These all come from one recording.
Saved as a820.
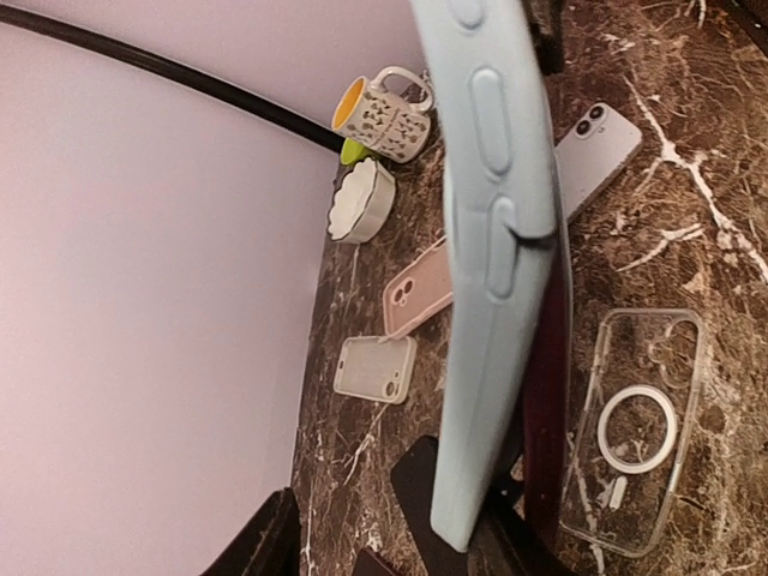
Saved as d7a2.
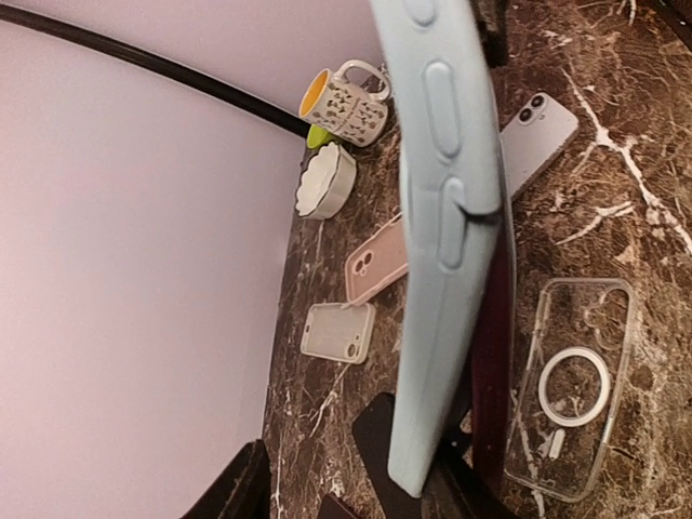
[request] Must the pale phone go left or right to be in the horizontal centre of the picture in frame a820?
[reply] left
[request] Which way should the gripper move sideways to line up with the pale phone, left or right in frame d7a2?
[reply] right
